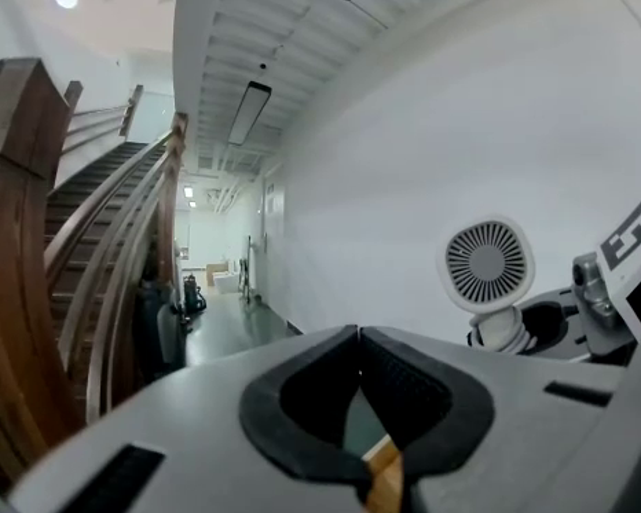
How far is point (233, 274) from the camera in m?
4.35

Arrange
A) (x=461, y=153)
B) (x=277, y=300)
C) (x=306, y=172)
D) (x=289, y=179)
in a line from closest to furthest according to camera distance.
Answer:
(x=461, y=153) → (x=306, y=172) → (x=289, y=179) → (x=277, y=300)

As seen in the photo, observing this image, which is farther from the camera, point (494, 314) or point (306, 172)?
point (306, 172)

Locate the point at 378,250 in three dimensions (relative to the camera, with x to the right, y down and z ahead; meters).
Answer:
(0.350, -0.030, 1.213)

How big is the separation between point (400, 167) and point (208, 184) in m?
4.21

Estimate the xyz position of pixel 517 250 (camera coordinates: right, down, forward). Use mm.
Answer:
(131, 0, 101)

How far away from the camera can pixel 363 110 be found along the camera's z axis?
1266mm

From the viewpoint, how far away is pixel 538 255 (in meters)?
0.49

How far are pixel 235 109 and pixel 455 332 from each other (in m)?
3.05

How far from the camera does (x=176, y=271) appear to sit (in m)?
2.22

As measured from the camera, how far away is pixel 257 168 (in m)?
3.81

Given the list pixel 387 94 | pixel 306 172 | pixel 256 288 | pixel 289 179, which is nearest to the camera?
pixel 387 94

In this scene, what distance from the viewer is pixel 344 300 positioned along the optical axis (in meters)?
1.54

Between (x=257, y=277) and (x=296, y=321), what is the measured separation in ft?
5.47

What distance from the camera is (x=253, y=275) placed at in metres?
3.98

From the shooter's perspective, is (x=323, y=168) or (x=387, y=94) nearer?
(x=387, y=94)

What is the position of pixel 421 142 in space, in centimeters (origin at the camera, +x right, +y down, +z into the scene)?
(51.7, -59.8, 89.5)

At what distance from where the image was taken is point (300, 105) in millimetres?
2138

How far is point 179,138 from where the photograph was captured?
6.027ft

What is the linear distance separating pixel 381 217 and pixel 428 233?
0.34 m

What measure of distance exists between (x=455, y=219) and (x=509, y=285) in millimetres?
837

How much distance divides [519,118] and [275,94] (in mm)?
2325

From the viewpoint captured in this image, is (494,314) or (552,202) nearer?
(494,314)
